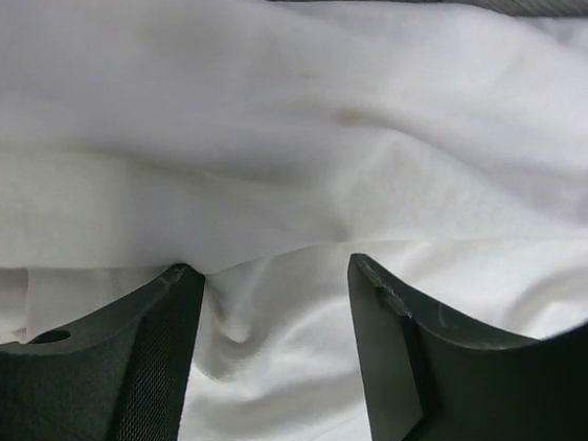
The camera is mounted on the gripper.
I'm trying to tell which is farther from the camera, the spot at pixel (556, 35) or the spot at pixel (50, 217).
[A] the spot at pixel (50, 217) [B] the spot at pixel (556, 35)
[B]
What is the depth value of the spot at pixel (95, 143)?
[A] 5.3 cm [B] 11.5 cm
[B]
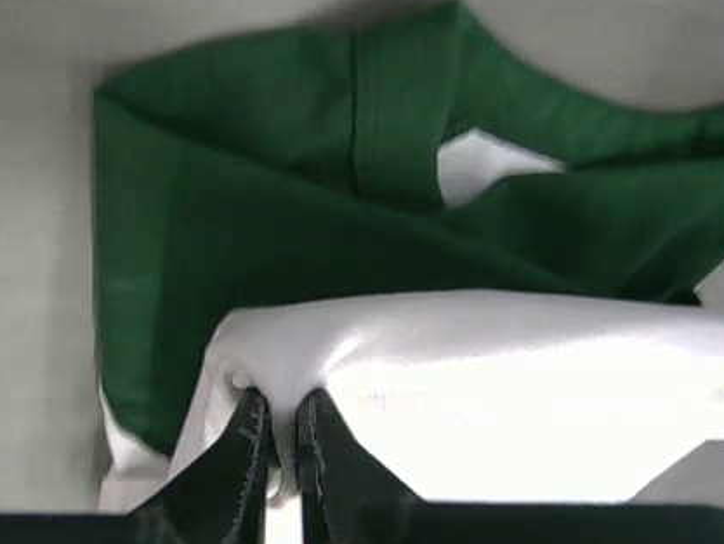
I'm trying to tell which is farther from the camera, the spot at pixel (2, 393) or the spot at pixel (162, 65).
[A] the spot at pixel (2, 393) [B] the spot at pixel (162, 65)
[A]
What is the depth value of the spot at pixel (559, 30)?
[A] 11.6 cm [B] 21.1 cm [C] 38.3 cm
[B]
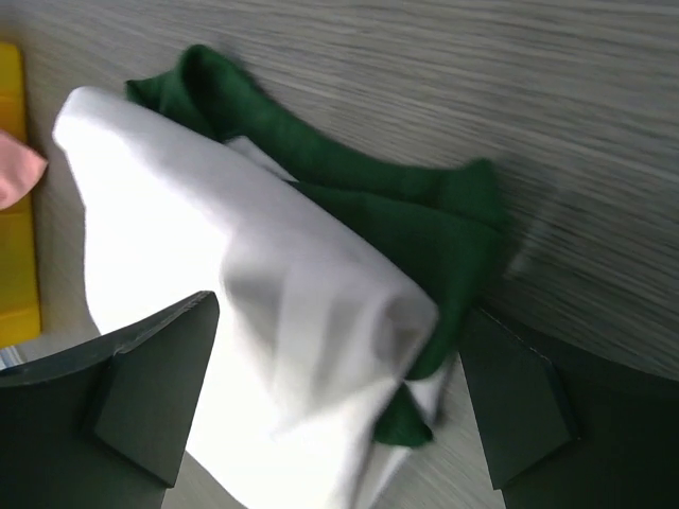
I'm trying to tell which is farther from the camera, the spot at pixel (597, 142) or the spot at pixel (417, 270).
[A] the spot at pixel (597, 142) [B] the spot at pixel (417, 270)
[B]
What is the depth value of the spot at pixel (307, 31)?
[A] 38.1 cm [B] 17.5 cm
[B]
